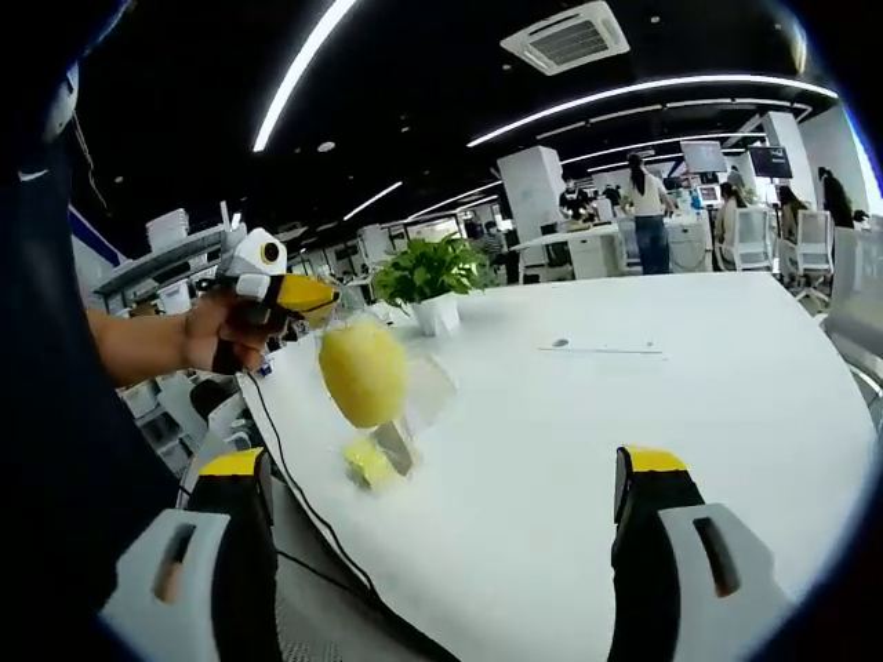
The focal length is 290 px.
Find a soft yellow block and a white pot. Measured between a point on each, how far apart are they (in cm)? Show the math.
Soft yellow block: at (364, 373), depth: about 18.4 cm
White pot: at (438, 316), depth: about 94.4 cm
Gap across the image: about 7.0 cm
Depth gap = 94.4 - 18.4 = 76.0 cm
Distance = sqrt(gap across the image^2 + depth gap^2) = sqrt(7.0^2 + 76.0^2) = 76.3 cm
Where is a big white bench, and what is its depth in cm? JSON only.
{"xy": [662, 400], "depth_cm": 33.6}
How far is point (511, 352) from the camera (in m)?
0.69
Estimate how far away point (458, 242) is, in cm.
92.6
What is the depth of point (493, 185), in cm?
574.2
